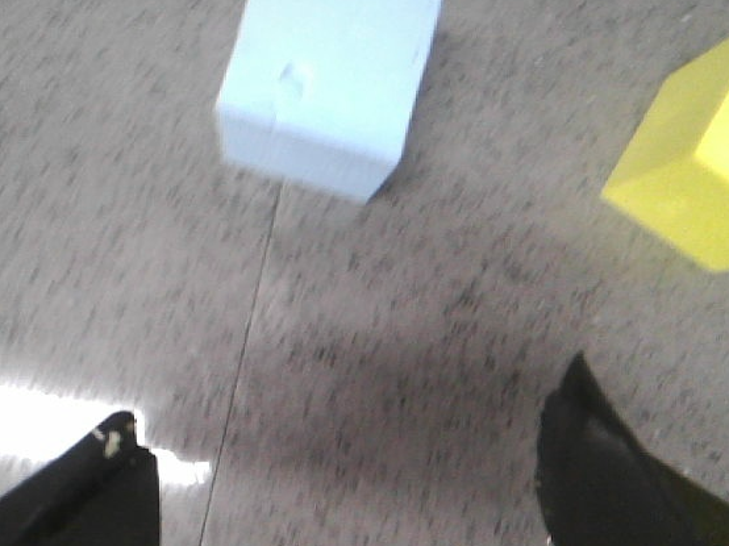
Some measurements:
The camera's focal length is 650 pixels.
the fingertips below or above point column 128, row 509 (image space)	above
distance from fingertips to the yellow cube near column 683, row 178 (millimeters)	178
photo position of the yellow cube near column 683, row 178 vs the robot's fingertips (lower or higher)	higher
